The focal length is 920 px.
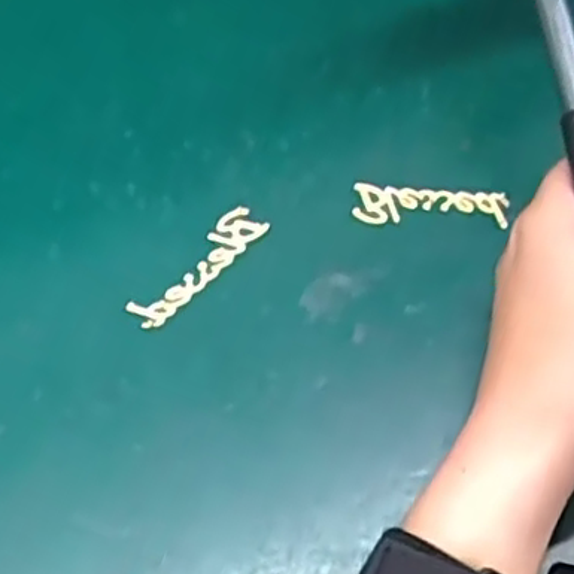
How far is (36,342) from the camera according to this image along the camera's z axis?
1.280 ft

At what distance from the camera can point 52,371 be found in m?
0.385

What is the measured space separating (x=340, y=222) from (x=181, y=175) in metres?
0.078

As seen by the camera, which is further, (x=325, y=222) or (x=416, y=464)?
(x=325, y=222)

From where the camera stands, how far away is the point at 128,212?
0.415m

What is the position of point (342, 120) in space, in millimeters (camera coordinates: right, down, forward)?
(25, -76, 416)

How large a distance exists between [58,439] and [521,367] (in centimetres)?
19.4

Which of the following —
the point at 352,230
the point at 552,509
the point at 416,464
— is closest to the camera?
the point at 552,509

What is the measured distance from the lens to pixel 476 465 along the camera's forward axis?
0.276 meters

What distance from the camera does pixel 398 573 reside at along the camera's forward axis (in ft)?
0.872

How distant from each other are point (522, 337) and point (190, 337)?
0.149 metres

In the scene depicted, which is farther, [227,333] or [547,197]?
[227,333]

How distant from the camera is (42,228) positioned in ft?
1.349

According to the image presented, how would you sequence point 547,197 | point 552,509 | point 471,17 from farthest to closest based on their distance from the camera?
point 471,17
point 547,197
point 552,509

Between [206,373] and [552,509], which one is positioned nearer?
[552,509]

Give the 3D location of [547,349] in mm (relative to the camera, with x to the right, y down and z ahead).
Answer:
(80, 19, 280)

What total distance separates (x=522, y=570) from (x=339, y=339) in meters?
0.132

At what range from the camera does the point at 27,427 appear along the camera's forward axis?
1.249 ft

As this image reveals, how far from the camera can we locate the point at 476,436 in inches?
11.04

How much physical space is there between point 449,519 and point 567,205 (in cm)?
11.2

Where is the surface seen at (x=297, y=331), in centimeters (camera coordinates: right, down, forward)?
(0.4, 1.8, 37.9)

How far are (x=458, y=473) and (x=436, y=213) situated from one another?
142 mm

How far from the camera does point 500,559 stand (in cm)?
26.7
